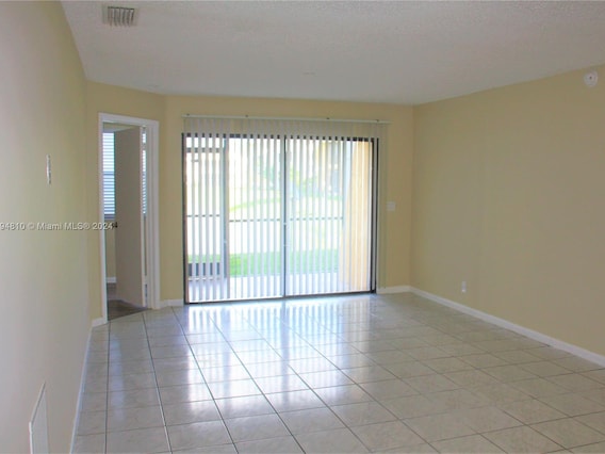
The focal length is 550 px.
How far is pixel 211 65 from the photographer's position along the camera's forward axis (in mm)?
4679

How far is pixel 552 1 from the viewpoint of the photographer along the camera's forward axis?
2.89 meters

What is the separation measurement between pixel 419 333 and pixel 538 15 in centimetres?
328

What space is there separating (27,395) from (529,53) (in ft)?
12.9

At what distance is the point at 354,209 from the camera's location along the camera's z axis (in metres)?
7.11

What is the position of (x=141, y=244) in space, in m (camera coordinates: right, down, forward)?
(-1.87, 0.20, 6.37)

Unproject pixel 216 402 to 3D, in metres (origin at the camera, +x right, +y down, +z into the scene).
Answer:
(-0.59, 1.20, 3.76)

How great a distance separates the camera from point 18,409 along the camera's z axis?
165cm

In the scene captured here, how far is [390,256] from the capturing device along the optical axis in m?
7.32

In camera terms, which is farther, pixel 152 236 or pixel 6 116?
pixel 152 236

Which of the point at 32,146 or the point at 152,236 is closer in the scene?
the point at 32,146

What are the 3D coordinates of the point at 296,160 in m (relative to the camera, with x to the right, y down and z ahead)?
(-0.07, -0.83, 6.77)

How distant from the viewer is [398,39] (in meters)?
3.72

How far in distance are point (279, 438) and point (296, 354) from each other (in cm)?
156

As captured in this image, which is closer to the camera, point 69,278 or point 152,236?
point 69,278

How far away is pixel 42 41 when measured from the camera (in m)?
2.34

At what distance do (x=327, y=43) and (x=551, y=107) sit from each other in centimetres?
235

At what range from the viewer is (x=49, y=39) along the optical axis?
257 cm

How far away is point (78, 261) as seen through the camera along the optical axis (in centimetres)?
405

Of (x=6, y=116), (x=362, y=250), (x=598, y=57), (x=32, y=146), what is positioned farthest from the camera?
(x=362, y=250)

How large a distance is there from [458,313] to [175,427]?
3.84 metres

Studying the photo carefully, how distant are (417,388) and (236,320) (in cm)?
249

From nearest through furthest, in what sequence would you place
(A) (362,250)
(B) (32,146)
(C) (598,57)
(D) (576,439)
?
(B) (32,146) < (D) (576,439) < (C) (598,57) < (A) (362,250)
